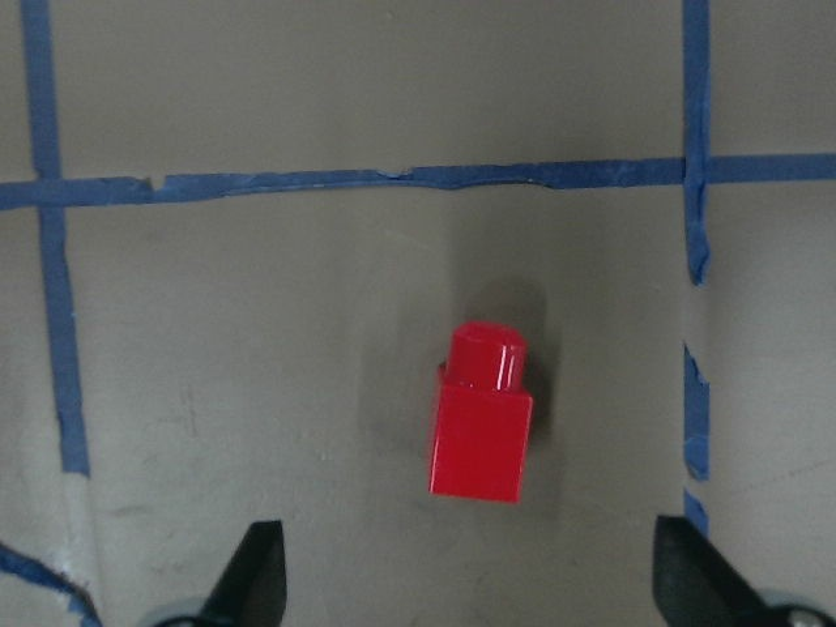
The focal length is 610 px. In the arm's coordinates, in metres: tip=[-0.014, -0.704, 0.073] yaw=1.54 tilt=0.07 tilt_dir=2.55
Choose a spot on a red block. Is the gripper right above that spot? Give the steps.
Red block: at (483, 417)
Going straight down, the gripper lands at: (451, 480)
Error right in the image ~ 0.010 m
Error up in the image ~ 0.021 m
Image right, in the arm's axes = (cos(yaw), sin(yaw)) = (cos(1.54), sin(1.54)) = (0.031, 1.000)
Image up, in the arm's axes = (-sin(yaw), cos(yaw)) = (-1.000, 0.031)
Move = error right * image right + error up * image up = 0.010 * (0.031, 1.000) + 0.021 * (-1.000, 0.031) = (-0.021, 0.011) m
Target = tip + move = (-0.014, -0.704) + (-0.021, 0.011) = (-0.035, -0.693) m
Length of the move = sqrt((-0.021)**2 + 0.011**2) = 0.024 m
Lined up (within 0.02 m)? 0.024 >= 0.02, so no
